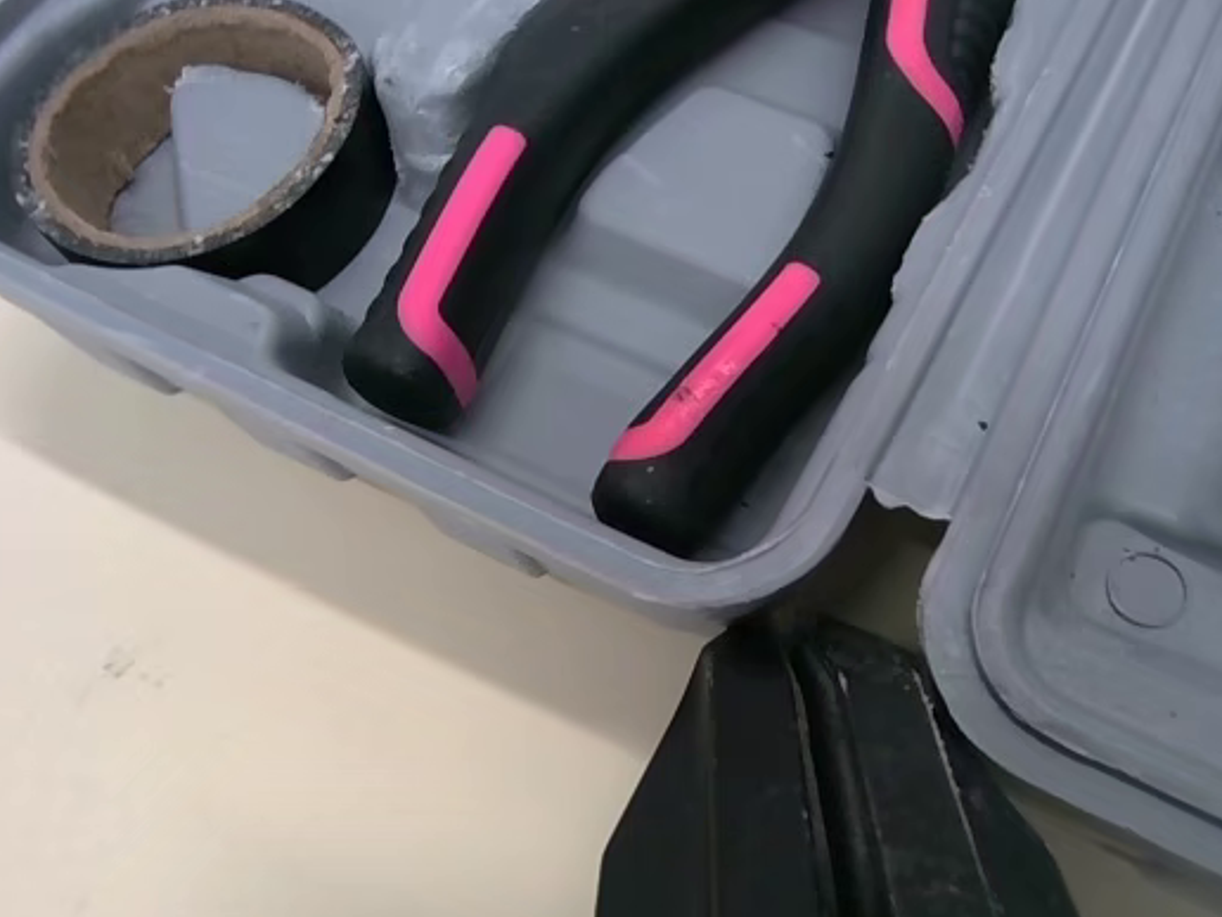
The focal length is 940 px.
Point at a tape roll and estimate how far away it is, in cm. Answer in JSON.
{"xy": [105, 112], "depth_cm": 11.3}
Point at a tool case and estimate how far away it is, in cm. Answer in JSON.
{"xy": [1163, 373], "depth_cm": 9.4}
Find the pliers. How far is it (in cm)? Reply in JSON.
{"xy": [600, 46], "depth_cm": 11.0}
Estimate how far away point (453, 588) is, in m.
0.109
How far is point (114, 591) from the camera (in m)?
0.118
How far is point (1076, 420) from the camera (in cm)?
8.5
